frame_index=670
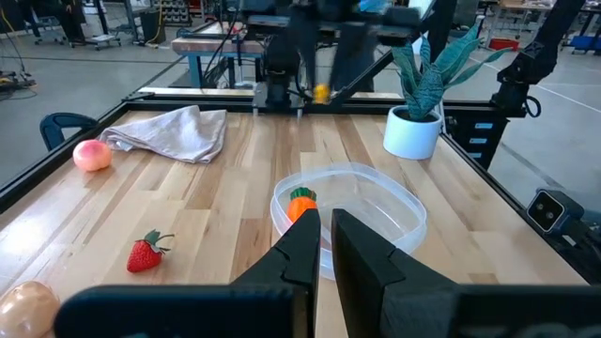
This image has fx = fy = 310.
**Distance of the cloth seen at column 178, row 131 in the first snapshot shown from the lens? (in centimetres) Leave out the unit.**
58.0

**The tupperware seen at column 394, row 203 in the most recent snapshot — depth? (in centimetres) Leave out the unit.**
43.9

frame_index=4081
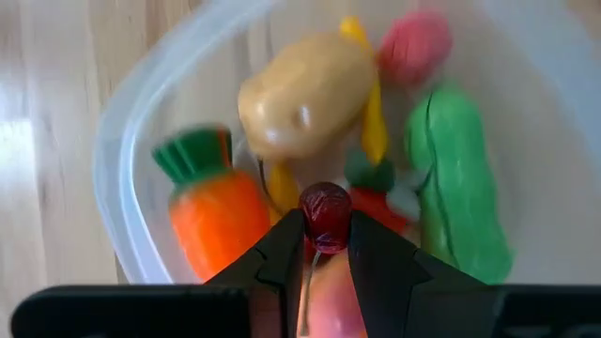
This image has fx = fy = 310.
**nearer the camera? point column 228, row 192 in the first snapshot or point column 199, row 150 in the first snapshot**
point column 228, row 192 in the first snapshot

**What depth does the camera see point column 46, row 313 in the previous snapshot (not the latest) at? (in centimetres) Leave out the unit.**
26.0

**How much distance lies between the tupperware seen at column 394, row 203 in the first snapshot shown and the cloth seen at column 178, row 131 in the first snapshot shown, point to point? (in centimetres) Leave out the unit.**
41.4

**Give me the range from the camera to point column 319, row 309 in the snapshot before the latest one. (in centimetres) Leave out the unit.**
29.7

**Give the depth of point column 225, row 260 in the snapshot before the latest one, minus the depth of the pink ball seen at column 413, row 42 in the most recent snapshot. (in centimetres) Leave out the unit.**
21.8

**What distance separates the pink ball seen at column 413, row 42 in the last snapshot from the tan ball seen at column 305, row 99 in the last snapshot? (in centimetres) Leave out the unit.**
5.4

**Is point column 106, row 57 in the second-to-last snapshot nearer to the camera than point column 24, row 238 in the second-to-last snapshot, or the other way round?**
point column 24, row 238 in the second-to-last snapshot

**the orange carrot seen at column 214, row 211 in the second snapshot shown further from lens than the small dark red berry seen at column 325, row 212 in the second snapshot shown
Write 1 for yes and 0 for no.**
1

